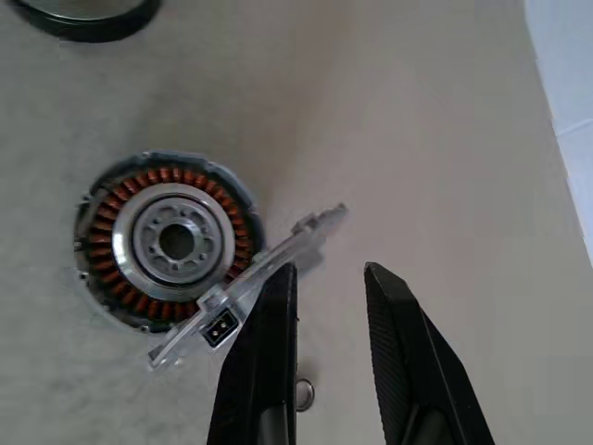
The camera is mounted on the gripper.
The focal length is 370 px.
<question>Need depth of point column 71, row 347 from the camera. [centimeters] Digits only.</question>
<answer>17.7</answer>
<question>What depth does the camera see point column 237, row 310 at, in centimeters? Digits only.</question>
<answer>12.9</answer>
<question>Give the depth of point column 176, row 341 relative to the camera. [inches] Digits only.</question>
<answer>5.5</answer>
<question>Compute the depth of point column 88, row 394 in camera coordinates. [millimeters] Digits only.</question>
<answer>178</answer>
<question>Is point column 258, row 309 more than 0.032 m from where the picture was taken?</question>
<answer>yes</answer>
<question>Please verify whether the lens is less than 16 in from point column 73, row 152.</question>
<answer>yes</answer>
